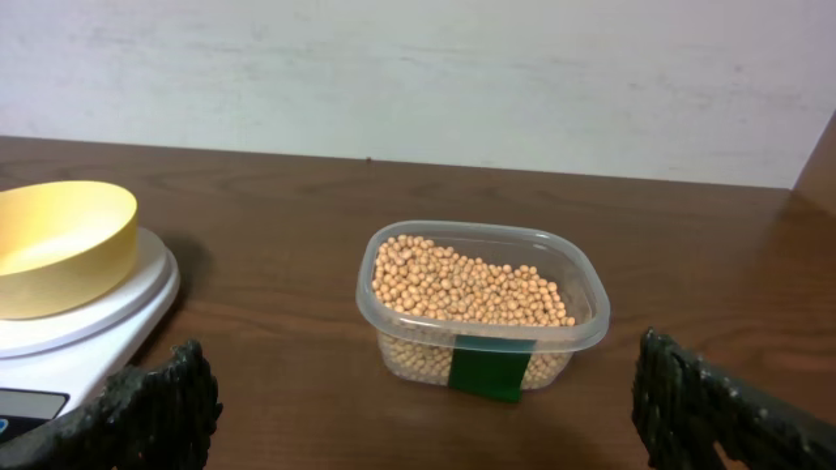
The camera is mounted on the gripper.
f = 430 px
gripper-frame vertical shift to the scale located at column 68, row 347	Down by 105 mm.
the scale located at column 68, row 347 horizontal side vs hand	Left.
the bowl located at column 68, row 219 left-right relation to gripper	Left.
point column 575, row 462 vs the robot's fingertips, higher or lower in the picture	Lower.
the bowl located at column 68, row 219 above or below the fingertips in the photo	Above.
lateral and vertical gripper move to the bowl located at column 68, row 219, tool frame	Left by 266 mm and down by 54 mm.
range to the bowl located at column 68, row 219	322 mm.
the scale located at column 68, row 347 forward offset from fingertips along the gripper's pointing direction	138 mm.
